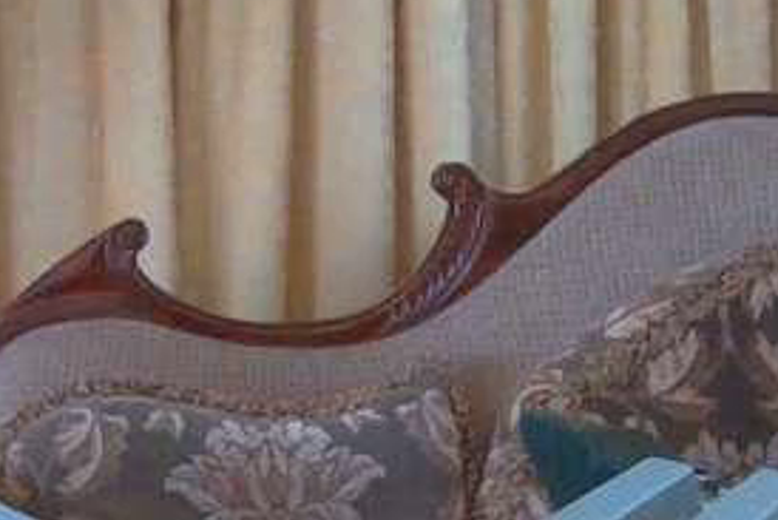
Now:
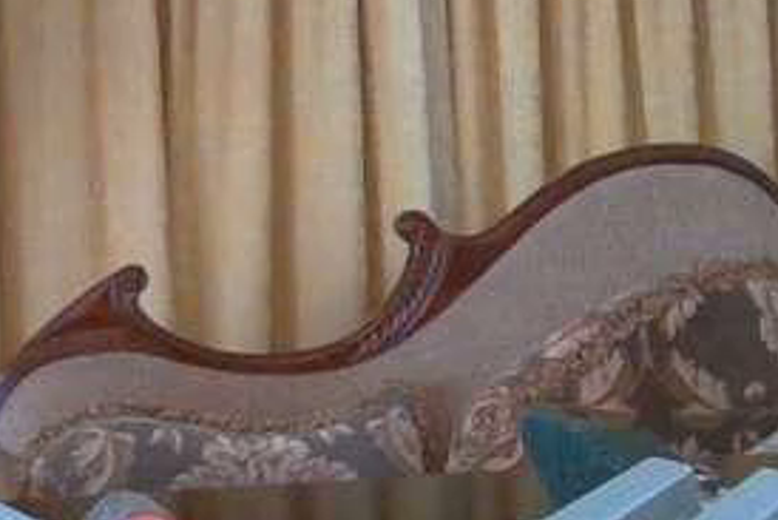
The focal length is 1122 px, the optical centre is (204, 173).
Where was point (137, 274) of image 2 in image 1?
[136, 229]
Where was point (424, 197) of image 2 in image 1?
[463, 149]
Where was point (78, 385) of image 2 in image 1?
[65, 356]
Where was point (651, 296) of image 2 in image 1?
[733, 269]
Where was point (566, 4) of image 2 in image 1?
out of view
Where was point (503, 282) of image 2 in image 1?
[557, 248]
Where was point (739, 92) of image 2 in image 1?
out of view
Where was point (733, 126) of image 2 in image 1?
out of view
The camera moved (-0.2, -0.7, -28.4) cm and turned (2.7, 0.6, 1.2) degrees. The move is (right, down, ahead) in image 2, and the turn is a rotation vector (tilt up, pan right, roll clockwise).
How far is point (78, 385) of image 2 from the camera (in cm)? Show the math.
Match in image 1: (65, 356)
Lens distortion: small
Corrected for the turn = (65, 356) rotated by (-2.7, -0.6, -1.2) degrees = (56, 414)
Parallax in y = 414 - 385 = 29 px
Pixels from centre = 414 - 173 = 241 px
Depth = (focal length · move down - pixels from centre · move ahead) / parallax = (1122 · (-0.7) - 241 · (-28.4)) / 29 = (-785.4 - (-6844.4)) / 29 = 6059 / 29 = 208.9 cm
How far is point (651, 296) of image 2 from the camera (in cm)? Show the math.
Match in image 1: (733, 269)
Lens distortion: small
Corrected for the turn = (733, 269) rotated by (-2.7, -0.6, -1.2) degrees = (724, 311)
Parallax in x = 724 - 651 = 73 px
Pixels from centre = 724 - 204 = 520 px
Depth = (focal length · move right - pixels from centre · move ahead) / parallax = (1122 · (-0.2) - 520 · (-28.4)) / 73 = (-224.4 - (-14768)) / 73 = 14543.6 / 73 = 199.2 cm
